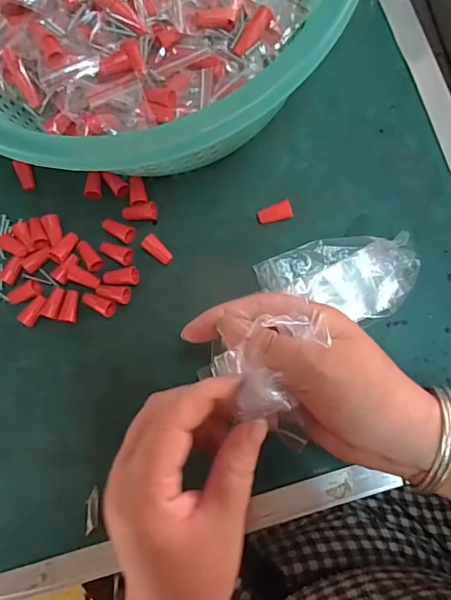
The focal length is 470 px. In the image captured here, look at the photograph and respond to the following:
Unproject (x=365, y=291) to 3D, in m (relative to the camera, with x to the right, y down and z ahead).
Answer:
(0.092, -0.005, 0.304)

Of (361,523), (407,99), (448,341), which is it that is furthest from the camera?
(361,523)

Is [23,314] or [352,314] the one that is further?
[23,314]

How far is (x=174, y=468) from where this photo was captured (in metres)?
0.217

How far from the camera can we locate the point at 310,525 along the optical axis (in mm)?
374

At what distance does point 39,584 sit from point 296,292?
25.5cm

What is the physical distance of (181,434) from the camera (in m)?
0.220

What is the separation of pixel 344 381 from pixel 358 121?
0.664 feet

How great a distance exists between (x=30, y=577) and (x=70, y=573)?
0.084 ft

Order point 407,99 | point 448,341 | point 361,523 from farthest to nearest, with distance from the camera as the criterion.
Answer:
point 361,523 > point 407,99 > point 448,341

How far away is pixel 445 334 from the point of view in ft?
0.978

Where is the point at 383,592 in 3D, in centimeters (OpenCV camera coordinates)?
(9.2, 17.1, 26.3)

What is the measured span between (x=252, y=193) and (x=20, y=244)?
0.553ft

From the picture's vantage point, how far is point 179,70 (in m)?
0.325

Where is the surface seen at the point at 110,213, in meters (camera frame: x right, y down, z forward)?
(-0.081, -0.061, 0.341)

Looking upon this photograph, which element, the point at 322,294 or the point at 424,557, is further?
the point at 424,557

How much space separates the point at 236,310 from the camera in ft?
0.826

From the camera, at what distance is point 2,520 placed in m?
0.333

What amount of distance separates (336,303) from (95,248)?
0.172 metres

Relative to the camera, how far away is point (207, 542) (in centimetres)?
21.4

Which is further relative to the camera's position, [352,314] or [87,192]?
[87,192]

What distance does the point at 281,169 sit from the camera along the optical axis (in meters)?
0.332

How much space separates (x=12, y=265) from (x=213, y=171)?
6.21 inches
